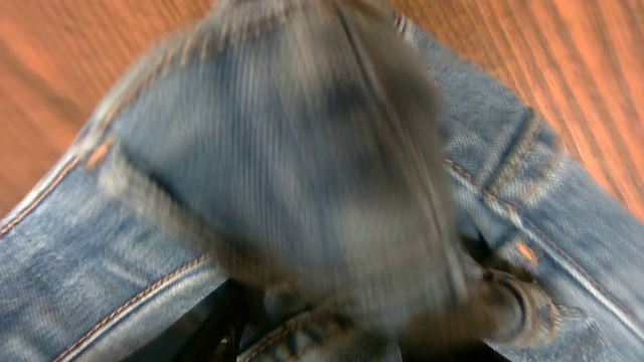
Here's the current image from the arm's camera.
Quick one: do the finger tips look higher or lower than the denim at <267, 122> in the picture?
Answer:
Lower
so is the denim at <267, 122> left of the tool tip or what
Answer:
Yep
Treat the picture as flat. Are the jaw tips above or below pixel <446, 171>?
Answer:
Below
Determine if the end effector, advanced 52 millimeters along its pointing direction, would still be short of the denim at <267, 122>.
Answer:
Nope
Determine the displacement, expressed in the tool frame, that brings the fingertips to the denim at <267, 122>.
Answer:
16 millimeters to the left, then 45 millimeters up, then 25 millimeters forward
